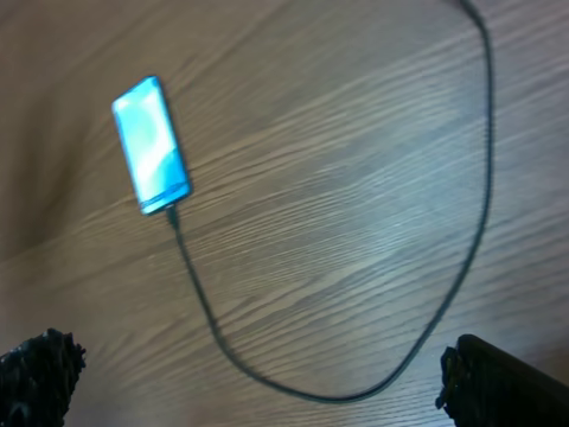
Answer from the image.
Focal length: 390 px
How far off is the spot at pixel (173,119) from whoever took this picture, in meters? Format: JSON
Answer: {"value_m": 0.450}
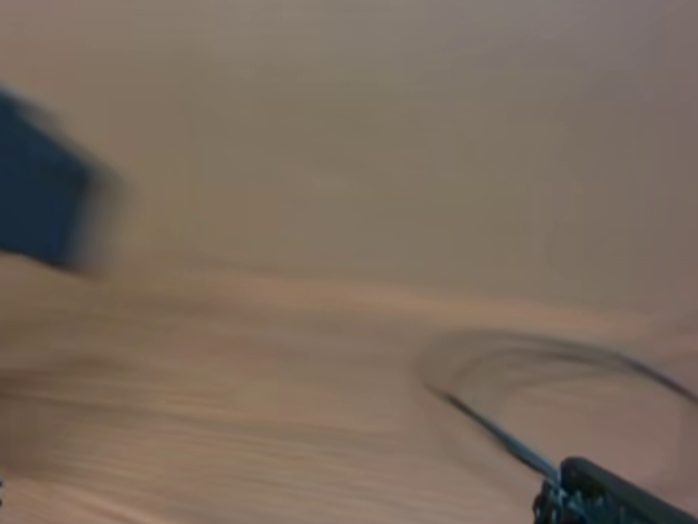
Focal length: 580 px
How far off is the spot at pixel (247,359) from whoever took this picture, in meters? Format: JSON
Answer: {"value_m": 0.483}
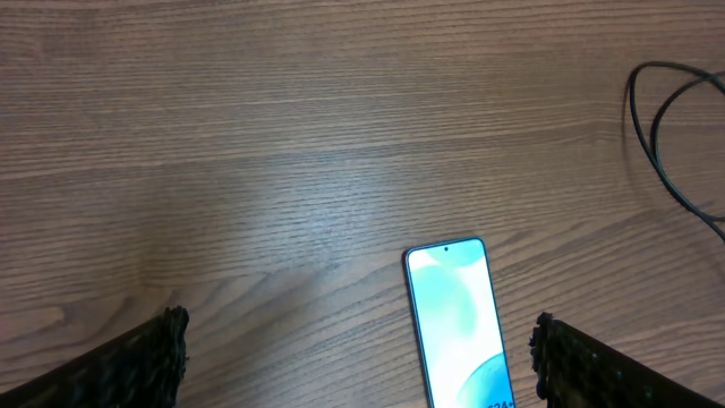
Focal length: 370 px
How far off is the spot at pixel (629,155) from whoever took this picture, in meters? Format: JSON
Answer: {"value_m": 0.398}
